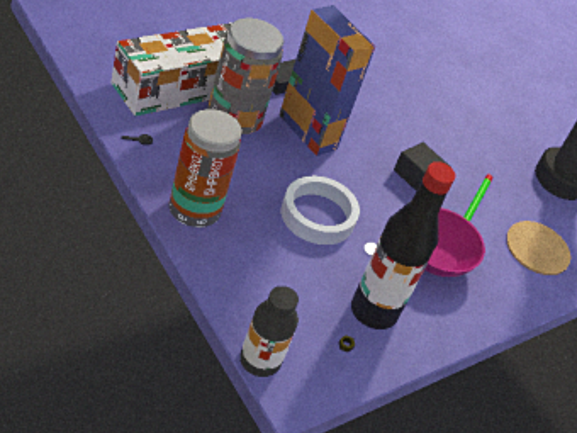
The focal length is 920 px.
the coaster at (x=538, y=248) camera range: 1.22 meters
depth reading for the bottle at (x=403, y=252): 0.97 meters
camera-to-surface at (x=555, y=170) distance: 1.30 meters
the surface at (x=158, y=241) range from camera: 1.09 meters
